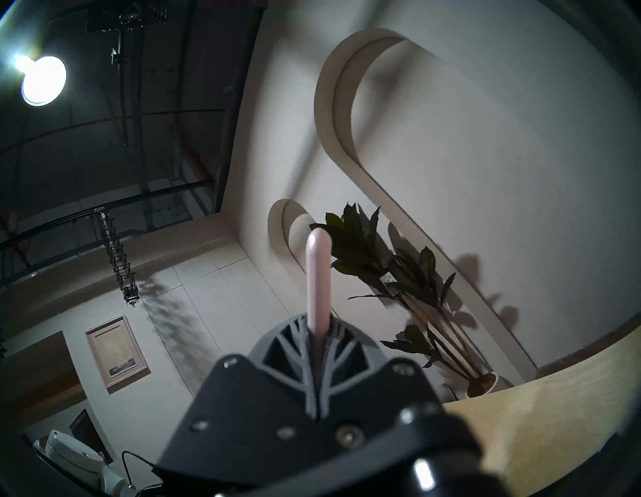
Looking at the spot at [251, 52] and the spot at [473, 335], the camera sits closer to the spot at [473, 335].
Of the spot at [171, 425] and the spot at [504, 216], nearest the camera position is the spot at [504, 216].
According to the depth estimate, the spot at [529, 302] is 3.8 feet from the camera.
